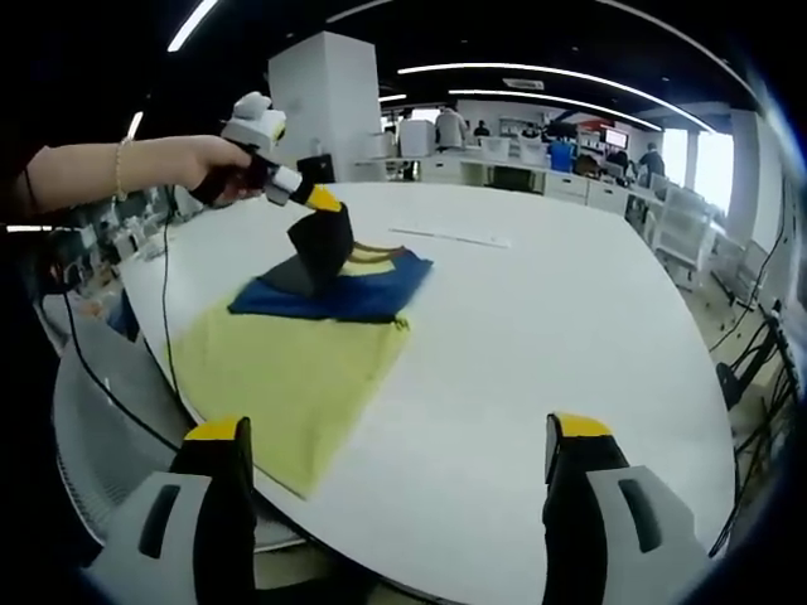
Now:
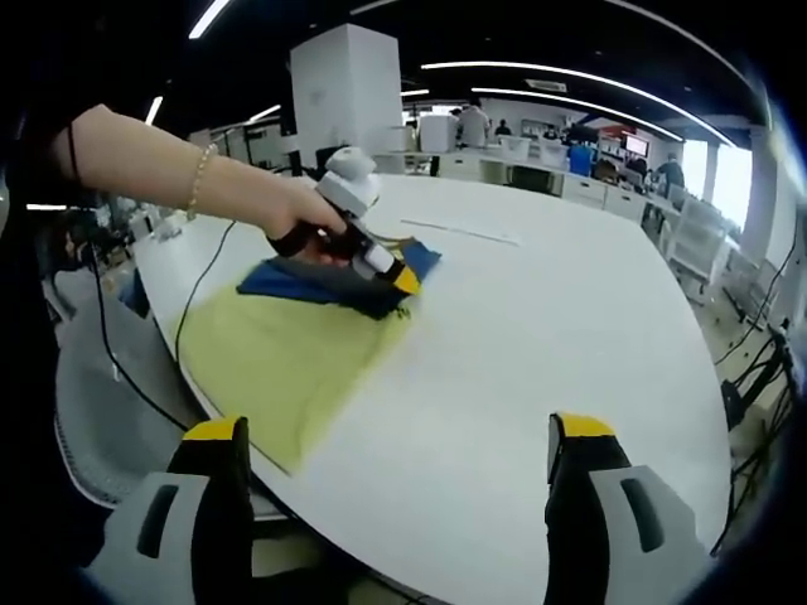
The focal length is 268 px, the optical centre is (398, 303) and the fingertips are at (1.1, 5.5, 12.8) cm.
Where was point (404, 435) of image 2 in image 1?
[414, 448]
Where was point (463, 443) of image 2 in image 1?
[471, 450]
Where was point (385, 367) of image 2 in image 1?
[388, 381]
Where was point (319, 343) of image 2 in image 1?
[320, 360]
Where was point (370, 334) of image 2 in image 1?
[370, 348]
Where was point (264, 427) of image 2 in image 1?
[273, 450]
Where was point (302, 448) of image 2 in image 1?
[314, 470]
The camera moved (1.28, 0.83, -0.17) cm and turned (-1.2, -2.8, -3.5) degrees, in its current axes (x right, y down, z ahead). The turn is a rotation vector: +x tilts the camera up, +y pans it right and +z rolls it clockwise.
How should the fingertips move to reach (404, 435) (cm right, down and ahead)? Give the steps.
Same point in image 1: (414, 448)
Lens distortion: too large to triangulate
Depth by eye ~ 21.2 cm
Right of the camera ~ 0.5 cm
Down from the camera ~ 11.4 cm
Offset = (right, down, depth) - fingertips = (0.5, 11.4, 21.2) - (1.1, 5.5, 12.8) = (-0.6, 5.9, 8.4) cm
Is that point where the fingertips would close? no
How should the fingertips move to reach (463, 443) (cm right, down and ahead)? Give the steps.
Same point in image 1: (471, 450)
Lens distortion: too large to triangulate
Depth by eye ~ 20.0 cm
Right of the camera ~ 5.5 cm
Down from the camera ~ 11.8 cm
Offset = (right, down, depth) - fingertips = (5.5, 11.8, 20.0) - (1.1, 5.5, 12.8) = (4.4, 6.3, 7.2) cm
Is that point where the fingertips would close? no
